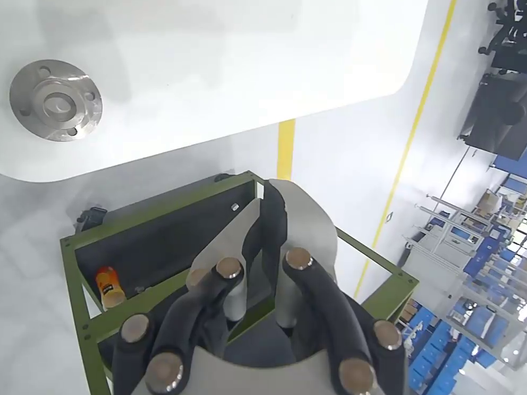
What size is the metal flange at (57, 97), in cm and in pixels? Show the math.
Real size ≈ 5.8 cm
Opposite edges: (35, 134), (76, 67)
Size in the image = √((76 − 35)² + (134 − 67)²) = 79 px
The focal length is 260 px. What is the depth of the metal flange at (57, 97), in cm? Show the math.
Distance from the camera = focal length × real size ÷ size in the image = 260 × 5.8 ÷ 79 = 19.1 cm
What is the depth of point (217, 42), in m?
0.234
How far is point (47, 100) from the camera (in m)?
0.179
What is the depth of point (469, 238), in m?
3.041
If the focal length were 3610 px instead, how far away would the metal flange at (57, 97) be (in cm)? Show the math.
Distance from the camera = focal length × real size ÷ size in the image = 3610 × 5.8 ÷ 79 = 265.0 cm
